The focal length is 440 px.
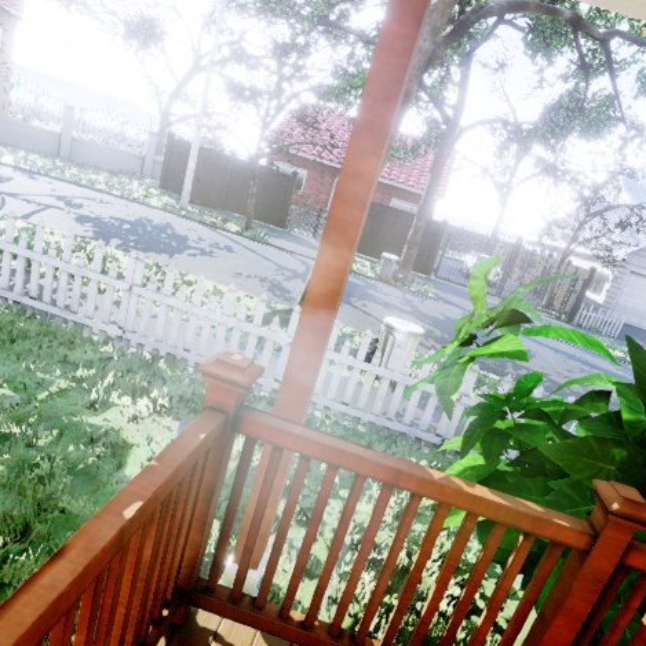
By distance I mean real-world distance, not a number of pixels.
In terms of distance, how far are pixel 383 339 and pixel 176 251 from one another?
23.2 ft

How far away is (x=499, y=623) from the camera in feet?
9.94

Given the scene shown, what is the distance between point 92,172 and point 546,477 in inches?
890

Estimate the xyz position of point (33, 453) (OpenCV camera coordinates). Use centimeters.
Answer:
(-207, 94, 340)

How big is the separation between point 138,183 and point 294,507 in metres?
23.1

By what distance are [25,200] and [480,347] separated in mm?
13369

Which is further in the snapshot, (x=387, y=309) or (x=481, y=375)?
(x=387, y=309)

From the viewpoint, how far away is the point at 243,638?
1.74 m

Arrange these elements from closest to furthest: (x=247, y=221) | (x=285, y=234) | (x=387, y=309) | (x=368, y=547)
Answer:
(x=368, y=547) → (x=387, y=309) → (x=247, y=221) → (x=285, y=234)

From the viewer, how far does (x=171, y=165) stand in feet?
68.5

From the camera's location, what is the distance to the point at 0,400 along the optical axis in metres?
3.97

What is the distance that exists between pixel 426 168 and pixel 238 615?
2617 centimetres

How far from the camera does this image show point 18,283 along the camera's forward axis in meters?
5.65

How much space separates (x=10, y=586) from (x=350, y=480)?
254 centimetres

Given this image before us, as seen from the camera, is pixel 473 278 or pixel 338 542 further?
pixel 473 278

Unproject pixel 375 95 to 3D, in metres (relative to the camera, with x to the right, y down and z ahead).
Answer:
(0.24, -1.01, 1.92)

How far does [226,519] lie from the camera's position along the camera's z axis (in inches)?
62.7

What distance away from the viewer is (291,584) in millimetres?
1608

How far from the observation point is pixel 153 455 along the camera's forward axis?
3.69 m

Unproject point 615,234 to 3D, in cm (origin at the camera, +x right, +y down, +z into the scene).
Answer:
(1579, -477, 2239)

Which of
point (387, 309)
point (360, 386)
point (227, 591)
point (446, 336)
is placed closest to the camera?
point (227, 591)

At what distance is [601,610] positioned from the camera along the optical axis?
1394mm

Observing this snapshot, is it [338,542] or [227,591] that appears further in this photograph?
[227,591]
